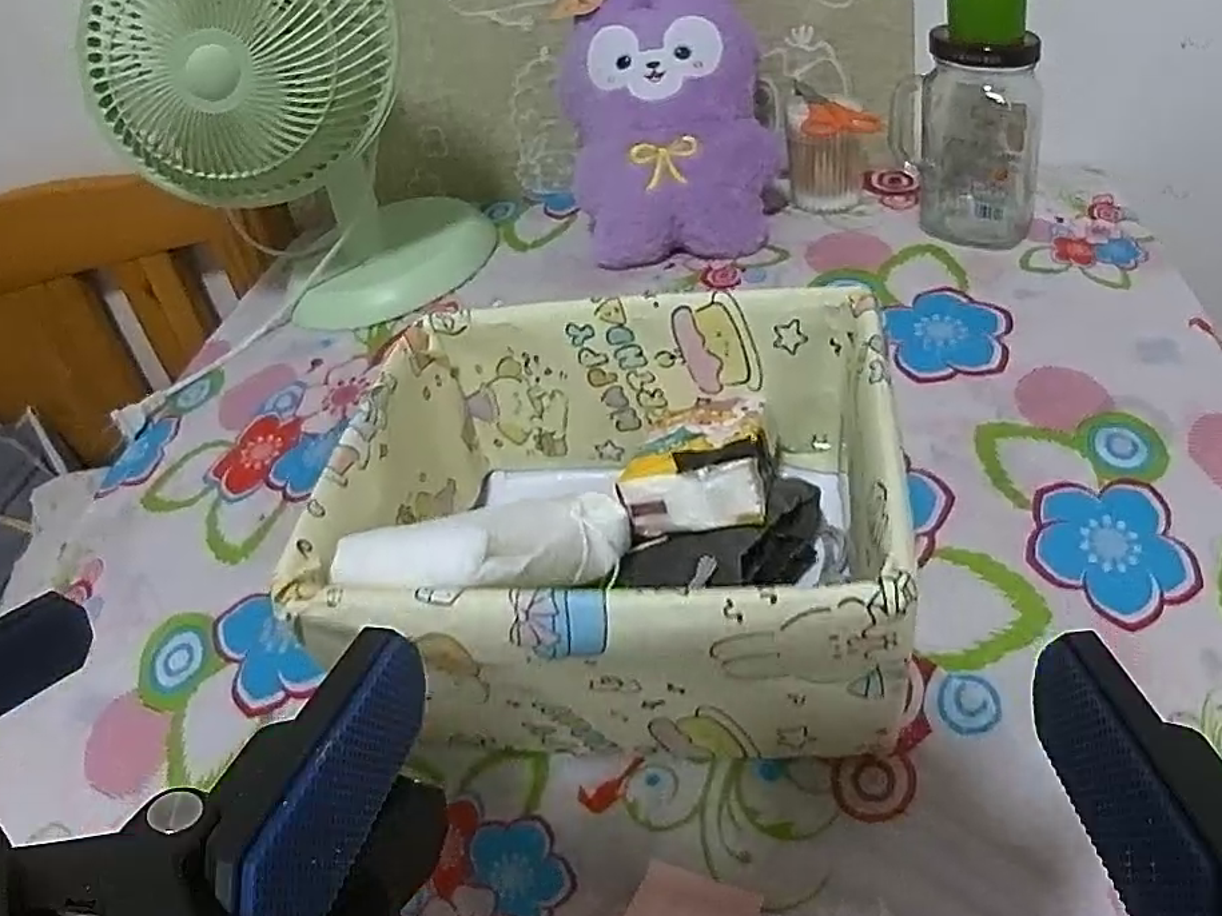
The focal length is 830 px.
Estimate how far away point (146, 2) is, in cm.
33.9
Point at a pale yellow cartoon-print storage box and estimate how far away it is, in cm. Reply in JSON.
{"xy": [492, 387], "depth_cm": 35.5}
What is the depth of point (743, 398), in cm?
34.7
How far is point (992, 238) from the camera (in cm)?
52.0
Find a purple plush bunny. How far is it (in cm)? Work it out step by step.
Location: (677, 159)
Edges: (575, 125), (753, 96)
Apparent size = sqrt((753 - 575)**2 + (125 - 96)**2) = 180 px
Physical size ~ 12.1 cm
Depth = focal length * physical size / apparent size = 830 * 12.1 / 180 = 55.8 cm
